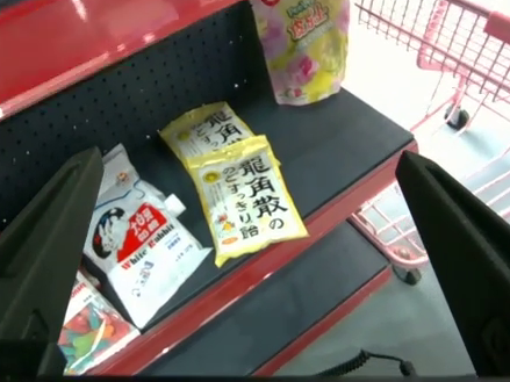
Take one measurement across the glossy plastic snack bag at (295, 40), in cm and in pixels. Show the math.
Real span ≈ 14.9 cm
Edge pixels: (263, 49), (346, 28)
Span in the image = √((346 - 263)² + (49 - 28)²) = 86 px
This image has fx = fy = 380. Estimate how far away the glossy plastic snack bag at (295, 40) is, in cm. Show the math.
Distance from the camera = focal length × real span / span in the image = 380 × 14.9 / 86 = 65.8 cm
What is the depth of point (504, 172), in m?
1.093
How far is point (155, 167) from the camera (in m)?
0.641
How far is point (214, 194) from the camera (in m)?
0.574
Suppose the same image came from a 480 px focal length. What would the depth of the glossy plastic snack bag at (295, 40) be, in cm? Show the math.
Distance from the camera = focal length × real span / span in the image = 480 × 14.9 / 86 = 83.2 cm
